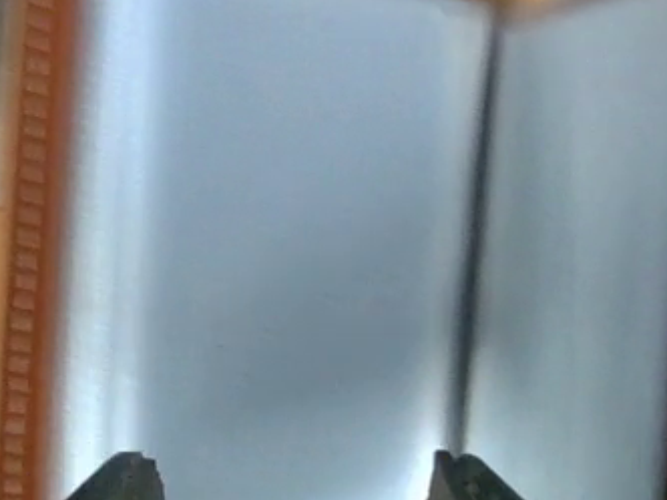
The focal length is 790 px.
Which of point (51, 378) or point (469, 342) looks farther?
point (469, 342)

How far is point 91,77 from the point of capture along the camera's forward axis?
10.2cm

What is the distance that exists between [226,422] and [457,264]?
0.04 meters

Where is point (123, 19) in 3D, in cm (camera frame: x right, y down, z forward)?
(-2.7, -3.0, 10.0)

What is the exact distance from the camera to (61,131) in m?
0.10

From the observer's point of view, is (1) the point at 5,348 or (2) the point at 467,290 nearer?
(1) the point at 5,348

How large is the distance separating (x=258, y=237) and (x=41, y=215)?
0.098 feet

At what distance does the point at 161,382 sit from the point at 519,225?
0.06 m

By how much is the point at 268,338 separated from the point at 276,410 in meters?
0.01

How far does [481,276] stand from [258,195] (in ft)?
0.13

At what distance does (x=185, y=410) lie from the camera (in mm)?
110

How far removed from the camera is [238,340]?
0.364 ft

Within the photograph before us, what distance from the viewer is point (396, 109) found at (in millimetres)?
115

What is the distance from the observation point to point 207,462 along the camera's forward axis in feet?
0.37

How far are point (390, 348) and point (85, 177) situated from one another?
52 mm

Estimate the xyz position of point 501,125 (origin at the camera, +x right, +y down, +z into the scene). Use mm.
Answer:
(26, -19, 122)

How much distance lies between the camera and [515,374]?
12.2 cm

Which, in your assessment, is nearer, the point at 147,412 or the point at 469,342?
the point at 147,412

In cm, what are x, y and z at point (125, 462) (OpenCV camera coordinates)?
(-2.4, 2.4, 8.8)

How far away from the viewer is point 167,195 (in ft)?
0.34

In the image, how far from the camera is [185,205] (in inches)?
4.14
